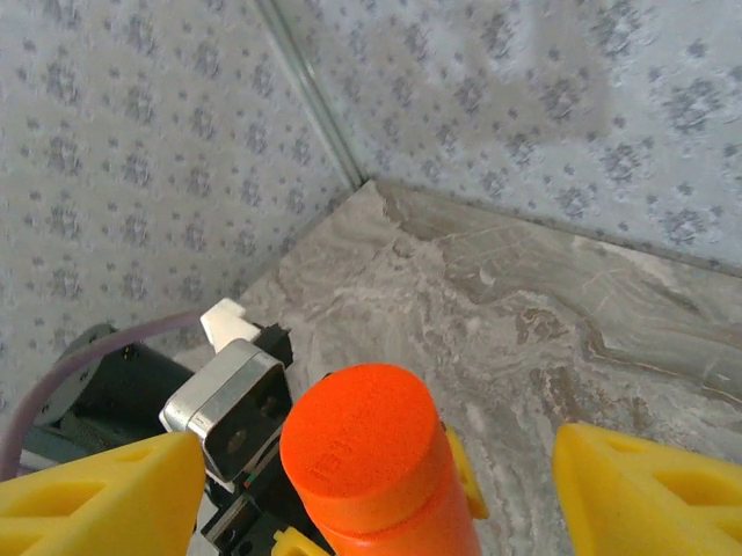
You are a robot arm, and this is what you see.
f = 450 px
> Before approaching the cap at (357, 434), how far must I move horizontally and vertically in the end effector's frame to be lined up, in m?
Left by 0.005 metres / down by 0.023 metres.
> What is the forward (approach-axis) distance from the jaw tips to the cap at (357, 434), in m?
Approx. 0.028 metres.
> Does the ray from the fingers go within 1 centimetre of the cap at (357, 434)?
No.
